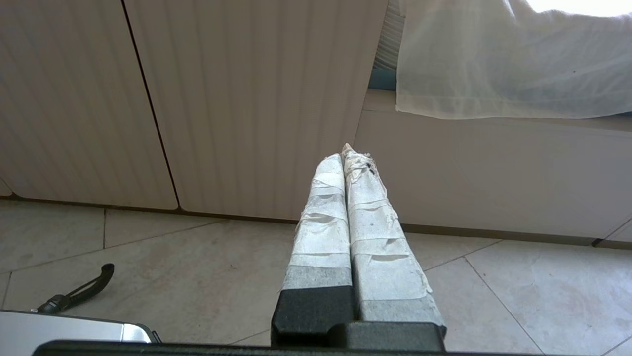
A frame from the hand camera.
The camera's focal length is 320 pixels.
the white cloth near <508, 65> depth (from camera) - 63 centimetres
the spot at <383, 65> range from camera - 64 centimetres
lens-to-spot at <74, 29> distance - 52 centimetres
